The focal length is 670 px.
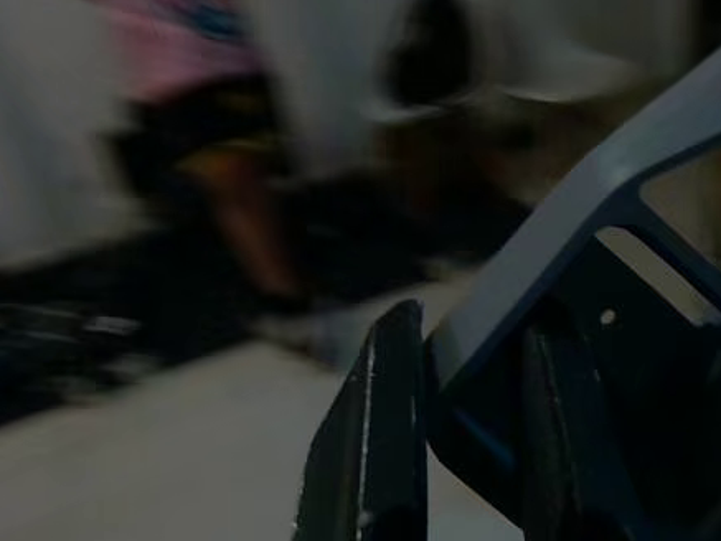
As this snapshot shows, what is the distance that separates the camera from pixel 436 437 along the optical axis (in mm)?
98

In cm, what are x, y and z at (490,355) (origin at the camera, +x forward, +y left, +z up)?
(9.3, -1.8, -1.2)

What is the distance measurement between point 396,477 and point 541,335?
0.098 ft

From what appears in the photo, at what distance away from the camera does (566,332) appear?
0.089m

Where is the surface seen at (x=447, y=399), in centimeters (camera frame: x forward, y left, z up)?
(9.5, -1.2, -1.8)

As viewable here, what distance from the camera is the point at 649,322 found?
11.6 centimetres

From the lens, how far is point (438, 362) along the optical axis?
0.317 ft

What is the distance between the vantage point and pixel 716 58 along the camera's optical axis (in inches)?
3.53

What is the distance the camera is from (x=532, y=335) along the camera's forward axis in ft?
0.294

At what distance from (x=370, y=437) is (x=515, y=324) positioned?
28mm

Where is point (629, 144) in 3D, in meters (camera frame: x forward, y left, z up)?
(0.086, -0.036, 0.017)

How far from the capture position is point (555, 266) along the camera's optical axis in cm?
8.6

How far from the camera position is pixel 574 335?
0.089 meters

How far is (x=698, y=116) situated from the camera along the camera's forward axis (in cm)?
8.5
